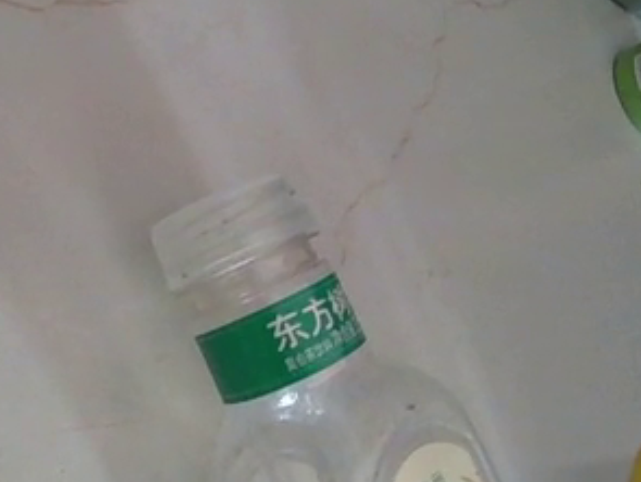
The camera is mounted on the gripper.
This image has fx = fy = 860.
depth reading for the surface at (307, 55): 12 in
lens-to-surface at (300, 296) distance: 8 in
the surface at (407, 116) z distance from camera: 13 in
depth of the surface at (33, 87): 9 in
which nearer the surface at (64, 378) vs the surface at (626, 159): the surface at (64, 378)
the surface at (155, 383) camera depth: 9 in
